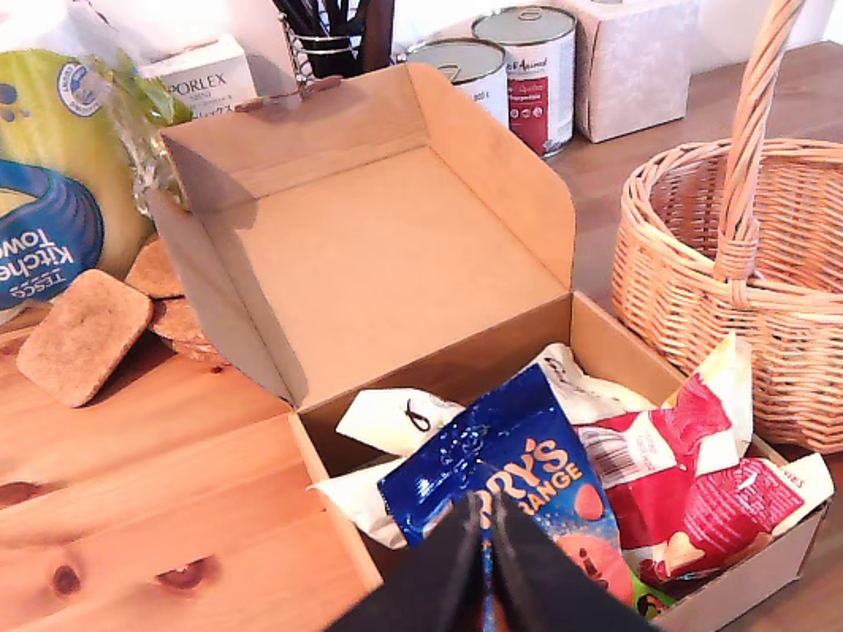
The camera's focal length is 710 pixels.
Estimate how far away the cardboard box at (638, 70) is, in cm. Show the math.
Real size ~ 11.0 cm
Edges: (626, 3), (648, 125)
Size in the image = sqrt((648 - 626)**2 + (125 - 3)**2) = 124 px
Depth = focal length * real size / size in the image = 710 * 11.0 / 124 = 63.0 cm
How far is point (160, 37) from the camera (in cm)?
57.4
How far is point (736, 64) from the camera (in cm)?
71.8
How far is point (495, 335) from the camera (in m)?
0.400
